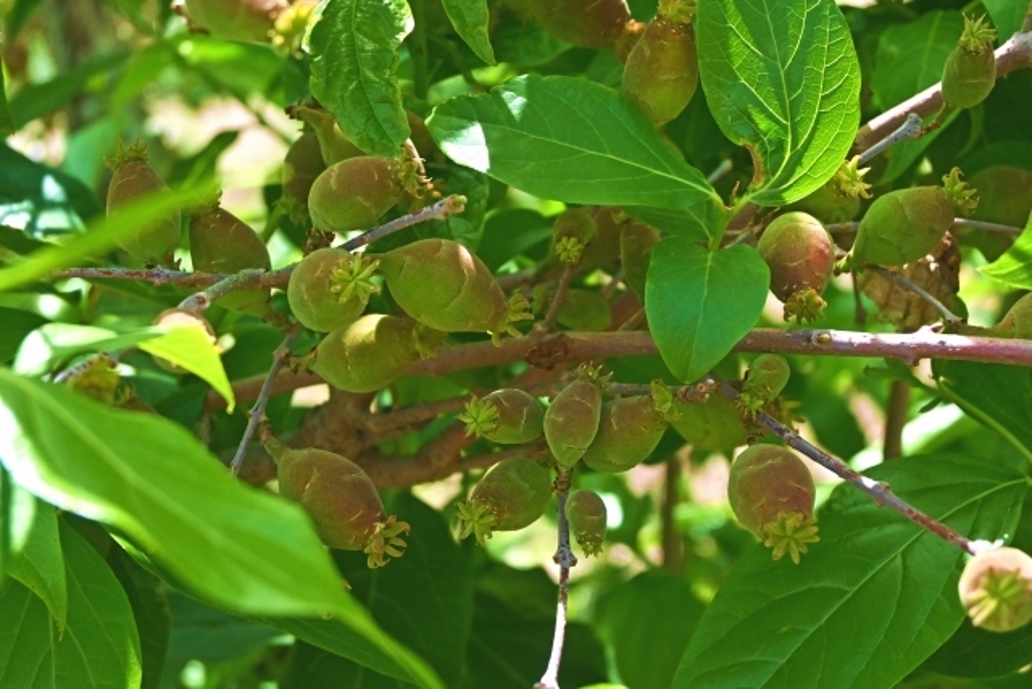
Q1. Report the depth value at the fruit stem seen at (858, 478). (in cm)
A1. 42.5

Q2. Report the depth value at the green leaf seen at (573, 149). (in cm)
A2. 45.4

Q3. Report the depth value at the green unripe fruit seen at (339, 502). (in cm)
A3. 43.8

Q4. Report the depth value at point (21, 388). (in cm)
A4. 35.3

